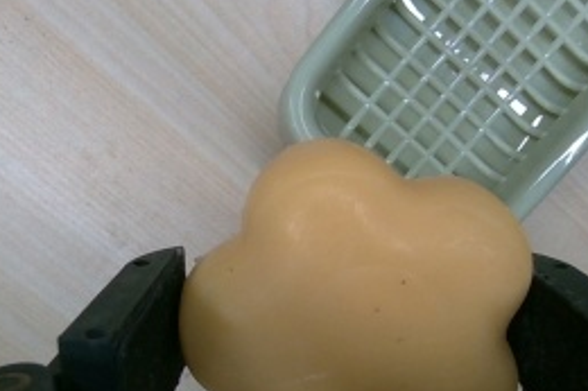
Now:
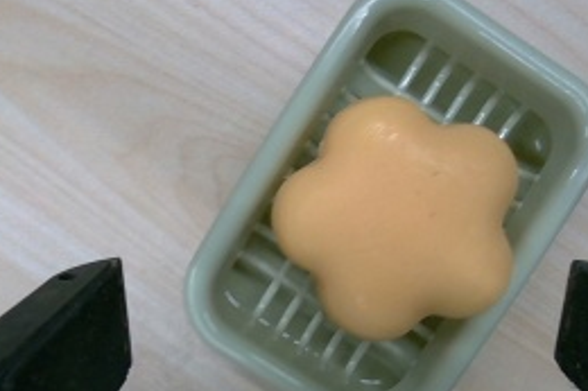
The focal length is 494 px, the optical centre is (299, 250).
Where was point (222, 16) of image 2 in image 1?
out of view
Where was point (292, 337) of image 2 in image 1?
hidden
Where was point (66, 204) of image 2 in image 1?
[153, 6]
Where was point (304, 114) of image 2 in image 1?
out of view
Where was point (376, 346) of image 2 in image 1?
hidden
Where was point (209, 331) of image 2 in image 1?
[305, 129]
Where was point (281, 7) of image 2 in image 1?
out of view
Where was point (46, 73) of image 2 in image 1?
out of view
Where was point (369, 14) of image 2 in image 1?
out of view
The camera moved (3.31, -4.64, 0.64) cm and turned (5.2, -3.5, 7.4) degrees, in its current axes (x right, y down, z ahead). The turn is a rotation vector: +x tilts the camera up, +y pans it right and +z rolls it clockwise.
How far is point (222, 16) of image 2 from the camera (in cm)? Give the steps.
Same point in image 1: out of view, so can't triangulate
Estimated depth ~ 17.1 cm
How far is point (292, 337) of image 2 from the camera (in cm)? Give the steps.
Same point in image 1: hidden, so can't triangulate
Estimated depth ~ 16.1 cm
